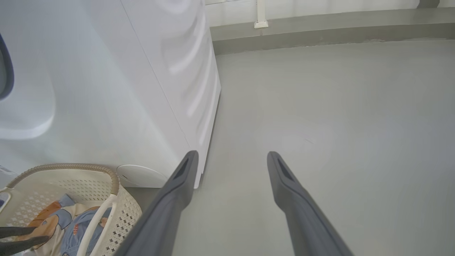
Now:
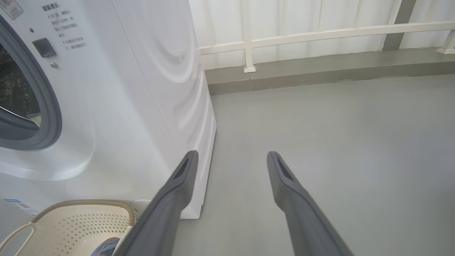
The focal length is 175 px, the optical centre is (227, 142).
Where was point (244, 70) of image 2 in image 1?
[255, 25]
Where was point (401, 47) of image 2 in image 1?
[440, 5]
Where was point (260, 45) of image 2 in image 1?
out of view
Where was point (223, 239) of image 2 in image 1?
[225, 212]
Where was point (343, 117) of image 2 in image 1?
[370, 81]
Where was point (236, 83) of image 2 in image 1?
[244, 40]
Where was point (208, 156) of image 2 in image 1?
[210, 120]
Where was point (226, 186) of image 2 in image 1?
[229, 154]
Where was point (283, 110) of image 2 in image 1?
[299, 72]
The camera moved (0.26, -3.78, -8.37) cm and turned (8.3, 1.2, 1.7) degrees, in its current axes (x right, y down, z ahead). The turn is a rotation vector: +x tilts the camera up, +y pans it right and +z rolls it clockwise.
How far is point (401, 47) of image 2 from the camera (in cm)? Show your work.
In image 1: (440, 5)
Lens distortion: too large to triangulate
Depth by eye ≈ 104.0 cm
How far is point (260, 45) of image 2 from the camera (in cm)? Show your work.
In image 1: out of view, so can't triangulate
Depth by eye ≈ 101.4 cm
